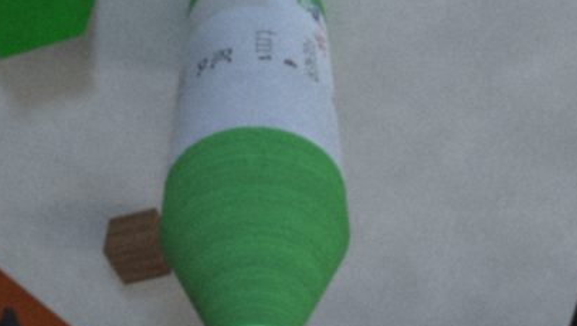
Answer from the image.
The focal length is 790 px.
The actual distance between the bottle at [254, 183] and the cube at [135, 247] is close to 8.0 inches.
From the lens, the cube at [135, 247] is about 16.8 inches away.
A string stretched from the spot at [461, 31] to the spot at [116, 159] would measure 7.5 inches.
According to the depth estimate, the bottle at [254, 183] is 9.6 inches from the camera.
